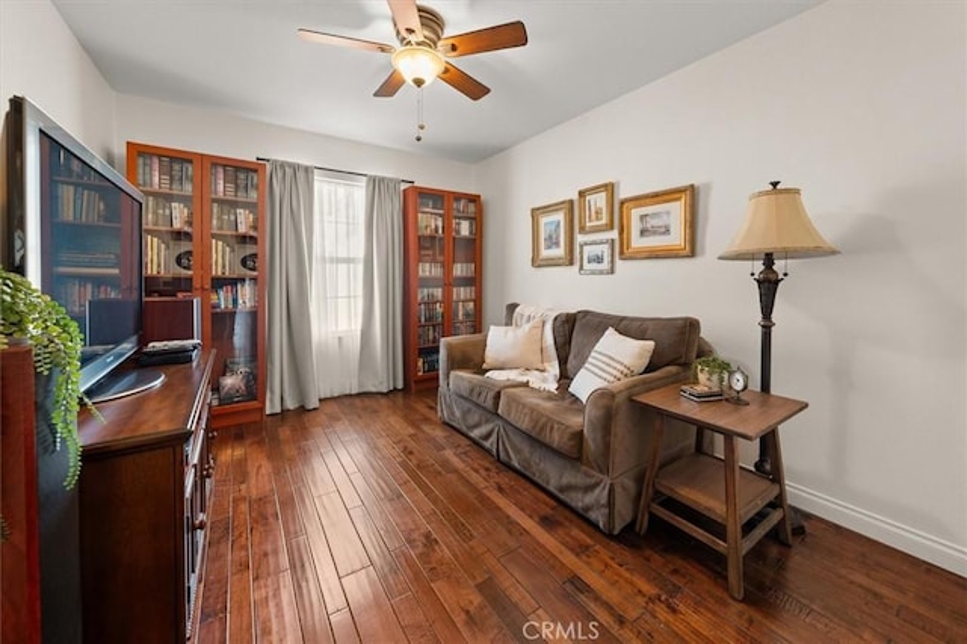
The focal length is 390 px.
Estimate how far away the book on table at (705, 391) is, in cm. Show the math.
Edge pixels: (680, 391), (724, 395)
True size: about 19.9 cm
Apparent size = sqrt((724 - 680)^2 + (395 - 391)^2) = 44 px
Distance = focal length * true size / apparent size = 390 * 19.9 / 44 = 176.4 cm
